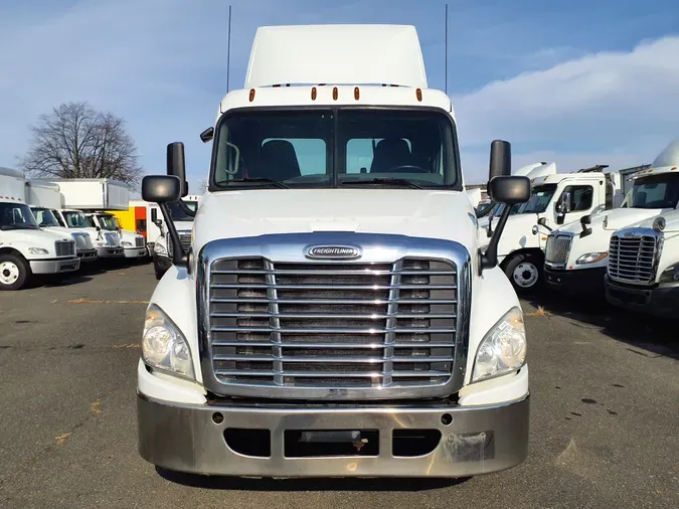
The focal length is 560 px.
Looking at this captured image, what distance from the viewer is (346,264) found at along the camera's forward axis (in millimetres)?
2766

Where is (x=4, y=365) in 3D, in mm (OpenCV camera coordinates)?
(-3708, 1230, 6148)

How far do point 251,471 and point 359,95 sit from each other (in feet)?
9.45

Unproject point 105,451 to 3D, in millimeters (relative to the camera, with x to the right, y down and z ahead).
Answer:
(-1639, 1375, 3885)

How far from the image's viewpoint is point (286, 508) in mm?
3164

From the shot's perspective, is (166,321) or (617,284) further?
(617,284)

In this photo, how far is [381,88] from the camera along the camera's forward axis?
4414 mm

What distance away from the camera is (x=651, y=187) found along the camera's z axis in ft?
29.5

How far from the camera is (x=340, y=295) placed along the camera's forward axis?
2816 millimetres

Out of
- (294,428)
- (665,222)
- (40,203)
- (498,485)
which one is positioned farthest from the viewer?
(40,203)

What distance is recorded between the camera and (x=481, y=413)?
2.75 metres

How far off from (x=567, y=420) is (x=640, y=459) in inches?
28.1

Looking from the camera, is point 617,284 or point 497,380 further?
point 617,284

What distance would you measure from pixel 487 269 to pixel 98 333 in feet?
20.2

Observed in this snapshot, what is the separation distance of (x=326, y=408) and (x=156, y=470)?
156 centimetres

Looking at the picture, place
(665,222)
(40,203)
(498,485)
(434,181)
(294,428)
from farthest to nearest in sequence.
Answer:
(40,203), (665,222), (434,181), (498,485), (294,428)

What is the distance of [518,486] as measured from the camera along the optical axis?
11.1 feet

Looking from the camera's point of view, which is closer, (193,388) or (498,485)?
(193,388)

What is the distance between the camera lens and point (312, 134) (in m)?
4.22

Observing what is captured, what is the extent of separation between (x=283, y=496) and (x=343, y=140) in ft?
8.10

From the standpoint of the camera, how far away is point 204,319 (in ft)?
9.30

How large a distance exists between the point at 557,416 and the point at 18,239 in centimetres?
1259

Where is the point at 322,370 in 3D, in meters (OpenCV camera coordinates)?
(-0.09, 0.60, 2.87)
